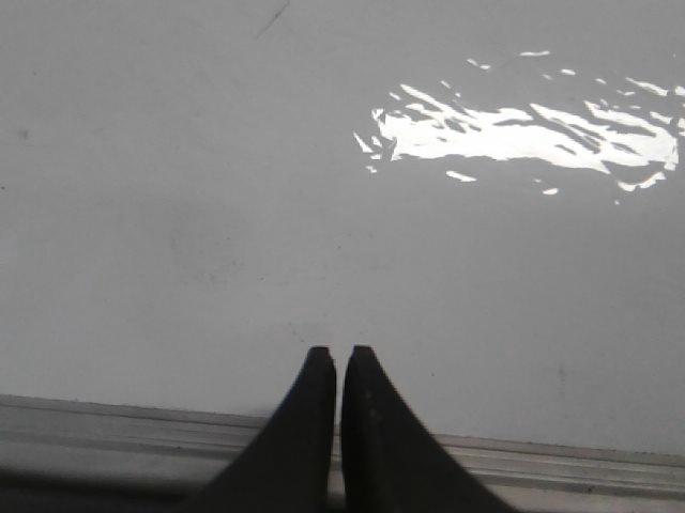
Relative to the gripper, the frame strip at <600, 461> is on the right.
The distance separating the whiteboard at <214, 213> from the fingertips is 7.4 cm.
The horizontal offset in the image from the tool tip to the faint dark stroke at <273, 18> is 2.2 cm left.
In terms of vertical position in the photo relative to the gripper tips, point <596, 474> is further down.
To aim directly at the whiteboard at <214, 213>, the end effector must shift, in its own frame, up.
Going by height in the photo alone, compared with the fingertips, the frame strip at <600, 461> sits lower.
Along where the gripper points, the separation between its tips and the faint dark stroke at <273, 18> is 9.5 cm.
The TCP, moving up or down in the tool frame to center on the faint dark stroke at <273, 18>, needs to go 7.7 cm up.
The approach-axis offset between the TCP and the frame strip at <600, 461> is 2.1 cm.
